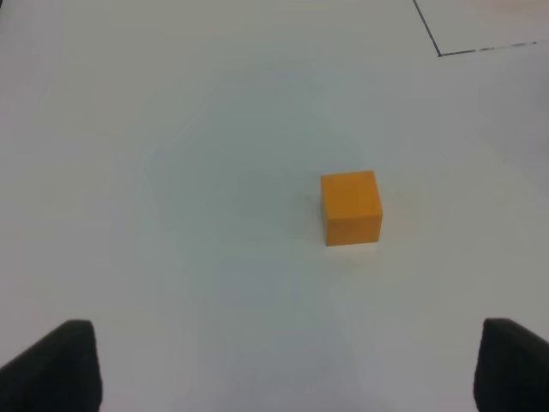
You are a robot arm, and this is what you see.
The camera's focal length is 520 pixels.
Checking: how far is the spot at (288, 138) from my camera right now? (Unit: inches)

About 17.8 in.

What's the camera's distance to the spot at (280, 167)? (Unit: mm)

About 433 mm.

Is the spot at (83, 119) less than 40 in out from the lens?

Yes.

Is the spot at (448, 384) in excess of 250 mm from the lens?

Yes.

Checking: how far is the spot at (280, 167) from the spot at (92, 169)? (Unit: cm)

About 16.0 cm.

